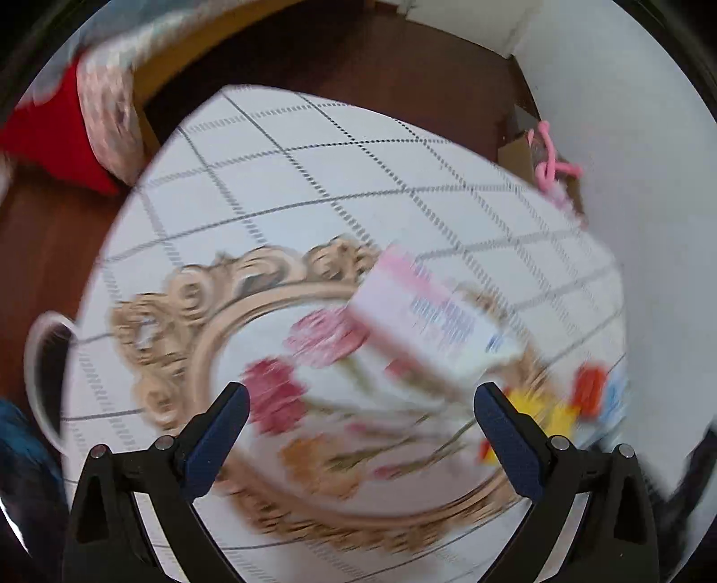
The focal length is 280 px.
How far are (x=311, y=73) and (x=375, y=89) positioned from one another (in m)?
0.267

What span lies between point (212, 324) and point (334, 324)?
0.079 meters

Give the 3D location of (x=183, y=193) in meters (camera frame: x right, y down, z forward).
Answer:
(-0.138, -0.086, 0.169)

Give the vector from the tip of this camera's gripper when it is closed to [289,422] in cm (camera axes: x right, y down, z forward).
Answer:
(-4.4, 3.8, 2.3)

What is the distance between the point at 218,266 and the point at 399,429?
0.161 meters

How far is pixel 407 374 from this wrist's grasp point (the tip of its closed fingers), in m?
0.055

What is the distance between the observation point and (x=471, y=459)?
6.70 inches

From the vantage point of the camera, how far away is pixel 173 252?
159 millimetres

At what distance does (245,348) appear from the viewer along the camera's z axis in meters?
0.158

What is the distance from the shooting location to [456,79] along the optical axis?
0.986 meters

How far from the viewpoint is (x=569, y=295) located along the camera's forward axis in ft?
0.738

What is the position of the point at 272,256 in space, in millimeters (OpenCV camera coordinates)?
(-59, -32, 173)

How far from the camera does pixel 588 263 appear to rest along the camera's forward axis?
246 millimetres

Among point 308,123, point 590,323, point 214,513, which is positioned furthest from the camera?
point 590,323

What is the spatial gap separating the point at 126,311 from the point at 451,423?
24.6 centimetres

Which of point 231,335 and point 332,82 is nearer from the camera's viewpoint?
point 231,335

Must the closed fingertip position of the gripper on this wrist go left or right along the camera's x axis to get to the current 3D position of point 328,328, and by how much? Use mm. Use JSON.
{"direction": "left", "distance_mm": 20}

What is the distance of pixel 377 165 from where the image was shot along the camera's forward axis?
0.206 metres

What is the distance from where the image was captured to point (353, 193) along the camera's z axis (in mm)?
196

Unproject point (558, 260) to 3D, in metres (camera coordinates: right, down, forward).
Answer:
(0.205, -0.045, 0.231)

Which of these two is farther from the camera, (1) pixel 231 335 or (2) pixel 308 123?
(2) pixel 308 123

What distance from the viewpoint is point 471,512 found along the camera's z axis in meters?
0.160

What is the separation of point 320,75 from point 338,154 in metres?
0.985

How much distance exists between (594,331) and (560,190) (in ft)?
2.213

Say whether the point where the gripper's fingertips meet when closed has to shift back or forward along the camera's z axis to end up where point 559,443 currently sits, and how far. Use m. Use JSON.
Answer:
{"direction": "back", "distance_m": 0.070}

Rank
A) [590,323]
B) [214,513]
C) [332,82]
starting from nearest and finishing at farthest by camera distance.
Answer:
[214,513]
[590,323]
[332,82]

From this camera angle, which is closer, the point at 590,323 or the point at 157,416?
the point at 157,416
